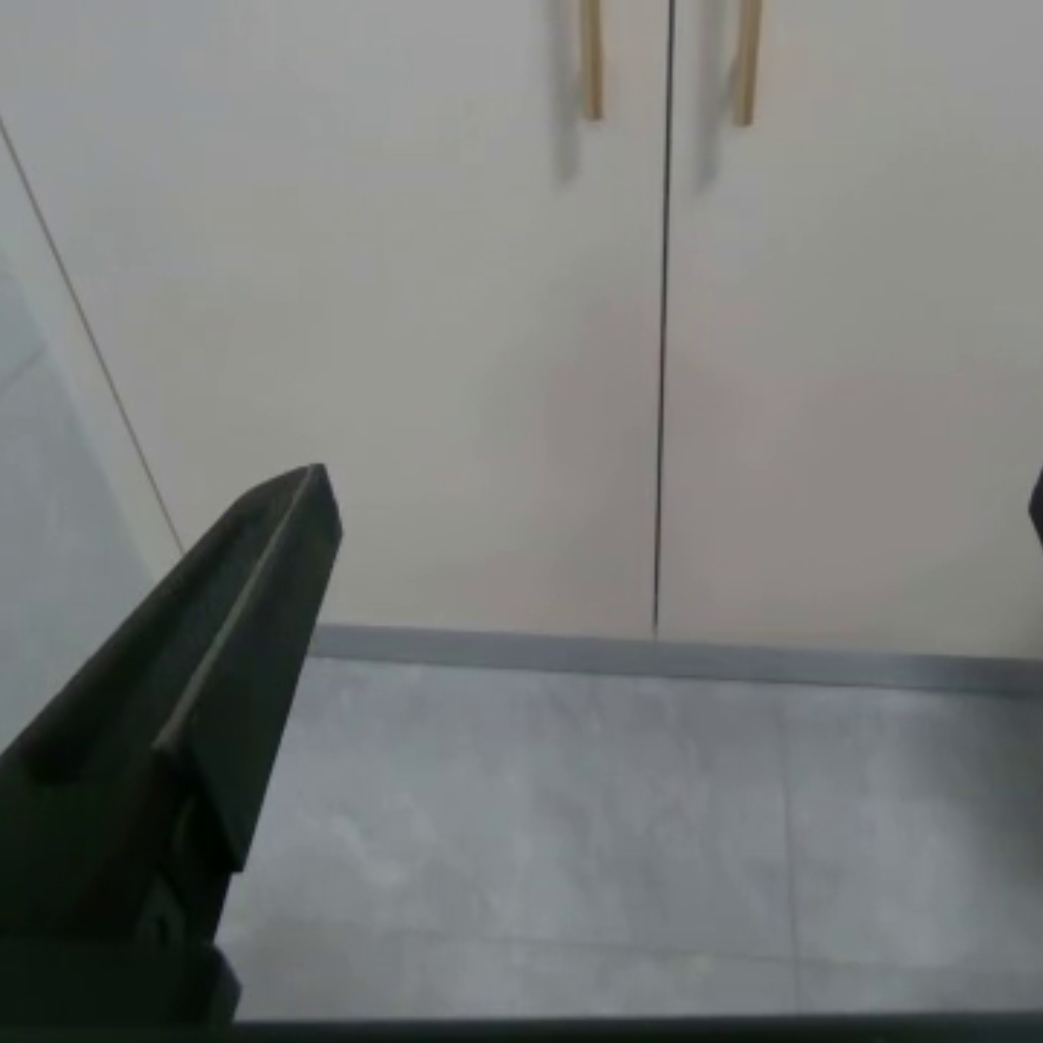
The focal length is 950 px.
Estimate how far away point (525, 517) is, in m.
0.754
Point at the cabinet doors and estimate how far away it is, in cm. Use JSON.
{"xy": [653, 291], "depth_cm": 60.6}
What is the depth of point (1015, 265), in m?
0.576
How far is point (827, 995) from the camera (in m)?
0.738
